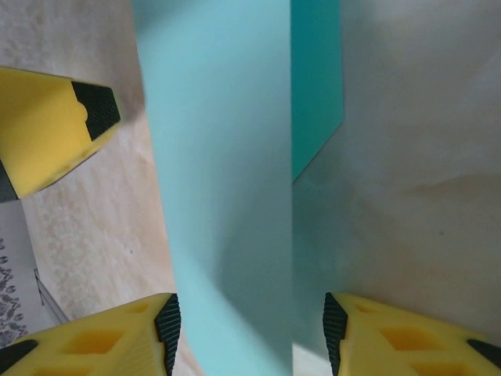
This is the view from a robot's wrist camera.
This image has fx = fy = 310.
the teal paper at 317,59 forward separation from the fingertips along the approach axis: 2 centimeters
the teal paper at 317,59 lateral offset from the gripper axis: right: 2 centimeters
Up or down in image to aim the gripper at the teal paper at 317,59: up
